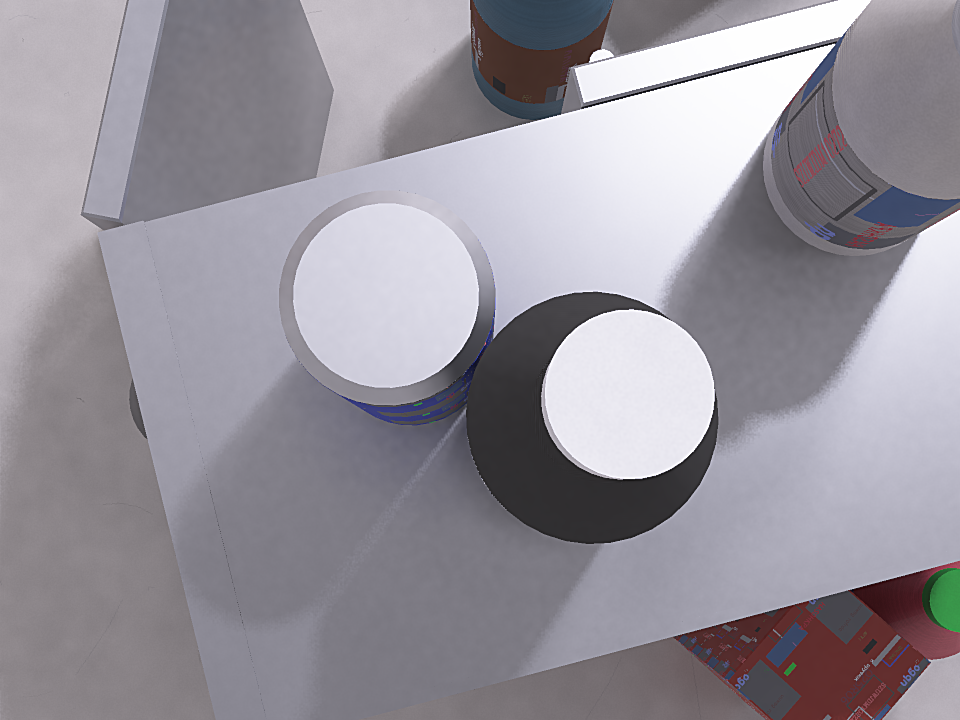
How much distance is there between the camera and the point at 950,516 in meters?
0.497

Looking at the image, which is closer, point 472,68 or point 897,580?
point 897,580

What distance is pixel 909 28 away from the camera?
37.0 centimetres

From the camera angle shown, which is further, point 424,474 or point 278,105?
point 278,105

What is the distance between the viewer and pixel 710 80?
0.509 metres

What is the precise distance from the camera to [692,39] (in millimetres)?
510

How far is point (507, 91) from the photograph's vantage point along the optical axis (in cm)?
87.7

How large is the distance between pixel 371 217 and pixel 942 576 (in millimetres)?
459

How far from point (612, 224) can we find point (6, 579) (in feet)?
1.795

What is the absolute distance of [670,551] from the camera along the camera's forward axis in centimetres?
49.6

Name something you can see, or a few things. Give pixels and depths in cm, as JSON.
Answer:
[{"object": "can", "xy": [390, 305], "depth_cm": 36.8}, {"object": "box", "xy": [811, 660], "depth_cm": 68.6}]

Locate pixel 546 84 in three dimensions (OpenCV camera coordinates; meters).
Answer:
(0.037, -0.153, 0.847)

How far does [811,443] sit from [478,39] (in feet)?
1.320

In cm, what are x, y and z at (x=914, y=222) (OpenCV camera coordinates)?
(12.5, -4.0, 43.9)

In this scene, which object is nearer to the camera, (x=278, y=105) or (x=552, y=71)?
(x=278, y=105)

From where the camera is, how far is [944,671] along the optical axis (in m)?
0.902

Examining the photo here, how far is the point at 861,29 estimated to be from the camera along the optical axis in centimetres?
38.7

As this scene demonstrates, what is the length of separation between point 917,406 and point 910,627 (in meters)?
0.296
